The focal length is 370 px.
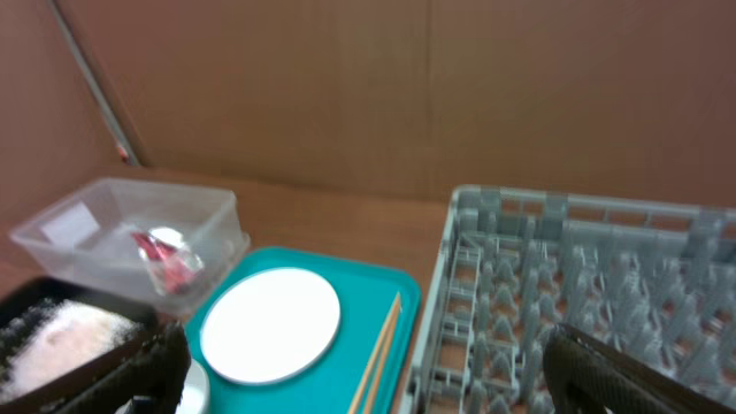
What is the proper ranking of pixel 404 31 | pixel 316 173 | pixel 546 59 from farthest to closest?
pixel 316 173, pixel 404 31, pixel 546 59

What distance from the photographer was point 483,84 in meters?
0.588

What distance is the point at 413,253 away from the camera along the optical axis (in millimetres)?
627

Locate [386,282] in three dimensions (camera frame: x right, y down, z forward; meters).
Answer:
(0.034, 0.117, 0.569)

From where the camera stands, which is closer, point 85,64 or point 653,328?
point 653,328

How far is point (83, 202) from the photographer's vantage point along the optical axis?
0.684m

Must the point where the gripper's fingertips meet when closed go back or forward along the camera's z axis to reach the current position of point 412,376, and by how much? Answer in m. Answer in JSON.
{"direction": "forward", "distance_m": 0.250}

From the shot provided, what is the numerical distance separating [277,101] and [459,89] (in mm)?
358

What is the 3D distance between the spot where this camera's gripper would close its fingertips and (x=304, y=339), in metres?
0.429

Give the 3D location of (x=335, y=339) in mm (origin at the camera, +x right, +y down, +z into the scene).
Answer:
(-39, 178, 493)

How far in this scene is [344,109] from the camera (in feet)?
2.302

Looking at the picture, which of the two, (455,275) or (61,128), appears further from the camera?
(61,128)

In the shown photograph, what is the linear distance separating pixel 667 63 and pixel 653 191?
19.9cm

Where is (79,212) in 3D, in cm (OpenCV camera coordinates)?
(-52.3, 1.2, 67.8)

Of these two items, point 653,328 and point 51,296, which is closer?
point 653,328

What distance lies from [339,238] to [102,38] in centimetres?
71.8

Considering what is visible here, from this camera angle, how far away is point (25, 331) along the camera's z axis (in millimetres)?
549

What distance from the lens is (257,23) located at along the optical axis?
2.185ft

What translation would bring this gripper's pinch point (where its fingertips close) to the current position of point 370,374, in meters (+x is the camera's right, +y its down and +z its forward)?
(0.008, 0.167, 0.351)

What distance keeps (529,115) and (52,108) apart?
3.544ft

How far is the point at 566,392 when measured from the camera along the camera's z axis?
0.085 meters

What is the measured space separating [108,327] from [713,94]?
90.0cm

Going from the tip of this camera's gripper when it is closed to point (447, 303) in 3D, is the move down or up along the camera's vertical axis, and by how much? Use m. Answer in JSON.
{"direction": "down", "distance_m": 0.099}

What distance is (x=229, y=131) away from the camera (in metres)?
0.842

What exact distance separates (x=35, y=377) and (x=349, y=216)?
0.511 meters

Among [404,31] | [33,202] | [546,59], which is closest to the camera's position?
[546,59]

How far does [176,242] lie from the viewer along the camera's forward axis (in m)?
0.639
